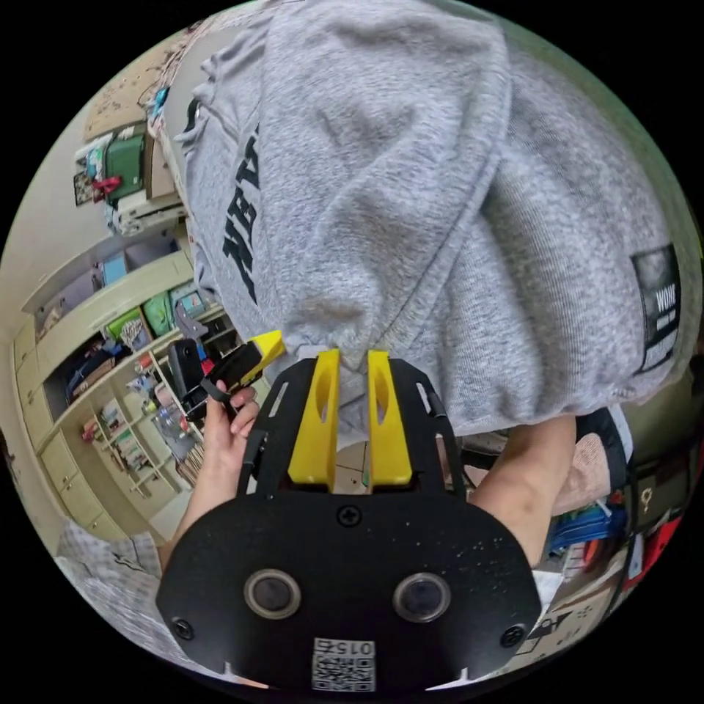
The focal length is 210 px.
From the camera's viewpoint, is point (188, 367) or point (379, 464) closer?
point (379, 464)

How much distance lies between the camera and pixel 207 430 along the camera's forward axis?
0.669 feet

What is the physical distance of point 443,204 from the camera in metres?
0.07

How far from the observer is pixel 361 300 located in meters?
0.12

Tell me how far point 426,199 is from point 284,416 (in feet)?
0.36

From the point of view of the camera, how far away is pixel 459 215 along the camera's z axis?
7.0 cm

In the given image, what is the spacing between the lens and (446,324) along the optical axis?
0.345 feet

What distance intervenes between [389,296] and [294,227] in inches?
3.69

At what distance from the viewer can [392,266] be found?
103 millimetres

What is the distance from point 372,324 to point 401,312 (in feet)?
0.07

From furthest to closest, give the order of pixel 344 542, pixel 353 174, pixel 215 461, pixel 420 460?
pixel 215 461 → pixel 353 174 → pixel 420 460 → pixel 344 542

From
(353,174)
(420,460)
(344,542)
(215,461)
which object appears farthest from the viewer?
(215,461)

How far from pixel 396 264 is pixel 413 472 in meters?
0.10

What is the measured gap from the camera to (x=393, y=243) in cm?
9.5

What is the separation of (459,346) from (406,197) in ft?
0.26

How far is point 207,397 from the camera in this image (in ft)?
0.68

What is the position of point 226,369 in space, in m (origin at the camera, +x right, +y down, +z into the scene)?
(-0.139, 0.012, 0.203)

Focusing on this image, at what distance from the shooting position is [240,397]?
219 mm

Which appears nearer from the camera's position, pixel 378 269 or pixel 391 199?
pixel 391 199

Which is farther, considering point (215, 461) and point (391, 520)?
point (215, 461)

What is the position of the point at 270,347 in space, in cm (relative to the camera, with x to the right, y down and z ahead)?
(-8.7, -1.1, 20.7)

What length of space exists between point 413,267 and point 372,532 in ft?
0.35

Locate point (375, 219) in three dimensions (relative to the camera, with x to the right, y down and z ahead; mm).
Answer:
(11, -71, 92)
